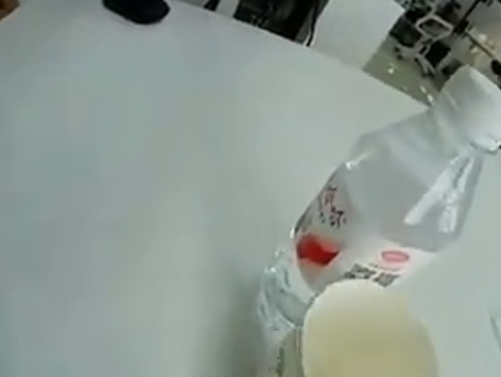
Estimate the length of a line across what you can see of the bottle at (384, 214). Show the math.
Real span ≈ 6.4 cm
Opposite edges: (343, 164), (425, 264)
Span in the image = √((425 − 343)² + (264 − 164)²) = 129 px
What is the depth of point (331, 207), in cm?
18.8
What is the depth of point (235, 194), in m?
0.308
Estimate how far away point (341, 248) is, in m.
0.180
